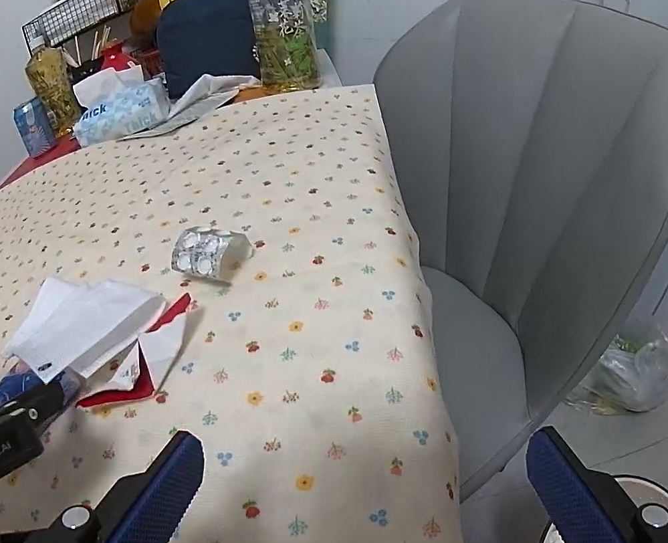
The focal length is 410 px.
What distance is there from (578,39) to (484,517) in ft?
2.94

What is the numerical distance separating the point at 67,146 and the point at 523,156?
75.7 centimetres

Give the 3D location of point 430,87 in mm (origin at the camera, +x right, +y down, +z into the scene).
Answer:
(136, -272, 549)

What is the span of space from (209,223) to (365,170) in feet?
0.46

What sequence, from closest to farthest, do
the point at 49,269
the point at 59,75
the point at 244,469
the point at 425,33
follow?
the point at 244,469 → the point at 49,269 → the point at 425,33 → the point at 59,75

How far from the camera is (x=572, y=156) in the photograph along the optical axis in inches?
16.26

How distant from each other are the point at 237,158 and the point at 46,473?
1.075 ft

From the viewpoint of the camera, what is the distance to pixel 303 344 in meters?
0.21

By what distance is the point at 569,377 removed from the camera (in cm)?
40.5

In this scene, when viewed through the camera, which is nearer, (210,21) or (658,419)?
(210,21)

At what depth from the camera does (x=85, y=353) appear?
192mm

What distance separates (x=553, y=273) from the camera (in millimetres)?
456

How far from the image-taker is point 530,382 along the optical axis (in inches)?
18.96

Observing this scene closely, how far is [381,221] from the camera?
0.29 metres

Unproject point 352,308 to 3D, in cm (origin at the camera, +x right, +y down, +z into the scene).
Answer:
(1.0, 2.1, 22.9)

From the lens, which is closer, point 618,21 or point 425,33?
point 618,21

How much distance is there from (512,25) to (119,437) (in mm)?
619

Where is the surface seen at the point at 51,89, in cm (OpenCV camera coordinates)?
(-57.9, -38.7, 63.3)

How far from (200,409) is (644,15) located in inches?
43.79

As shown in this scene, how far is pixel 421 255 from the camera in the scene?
68.0 centimetres

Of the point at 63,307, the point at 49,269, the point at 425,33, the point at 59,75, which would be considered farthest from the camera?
the point at 59,75

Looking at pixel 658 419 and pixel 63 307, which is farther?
pixel 658 419

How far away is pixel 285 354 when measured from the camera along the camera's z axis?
210 mm
